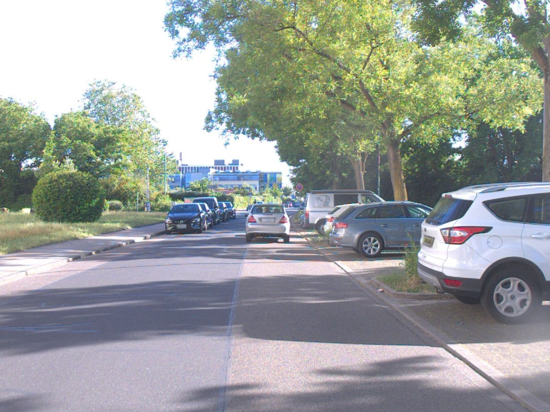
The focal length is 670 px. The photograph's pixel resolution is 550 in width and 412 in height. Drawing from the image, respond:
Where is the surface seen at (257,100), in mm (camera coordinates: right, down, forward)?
(-702, -4054, 26922)

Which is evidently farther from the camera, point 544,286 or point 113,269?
point 113,269

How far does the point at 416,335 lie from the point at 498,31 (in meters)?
6.15

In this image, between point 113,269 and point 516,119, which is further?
point 516,119

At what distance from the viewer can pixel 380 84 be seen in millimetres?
23100

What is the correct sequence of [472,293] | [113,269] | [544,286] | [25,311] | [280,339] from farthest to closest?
[113,269]
[472,293]
[25,311]
[544,286]
[280,339]

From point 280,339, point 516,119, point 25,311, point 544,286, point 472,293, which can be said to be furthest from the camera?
point 516,119

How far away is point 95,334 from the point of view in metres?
7.45

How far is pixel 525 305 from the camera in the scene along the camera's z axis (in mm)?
8520

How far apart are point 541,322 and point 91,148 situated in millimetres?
66980

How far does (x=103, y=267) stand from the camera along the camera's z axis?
15.2m

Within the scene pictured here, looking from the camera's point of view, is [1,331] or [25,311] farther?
[25,311]

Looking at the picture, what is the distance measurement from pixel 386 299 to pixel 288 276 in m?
3.11

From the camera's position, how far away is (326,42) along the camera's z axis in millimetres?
20034

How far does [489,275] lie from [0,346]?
5835 millimetres

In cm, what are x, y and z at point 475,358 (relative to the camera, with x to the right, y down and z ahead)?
(198, 144, 670)

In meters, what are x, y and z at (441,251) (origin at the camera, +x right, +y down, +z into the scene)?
(2.19, 0.57, 8.87)

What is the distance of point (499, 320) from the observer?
862 cm

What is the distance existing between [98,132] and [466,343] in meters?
70.3

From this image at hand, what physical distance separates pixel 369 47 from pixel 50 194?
1993 cm

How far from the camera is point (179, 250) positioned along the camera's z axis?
66.7 ft

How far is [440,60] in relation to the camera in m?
23.7

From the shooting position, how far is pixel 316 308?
31.0ft
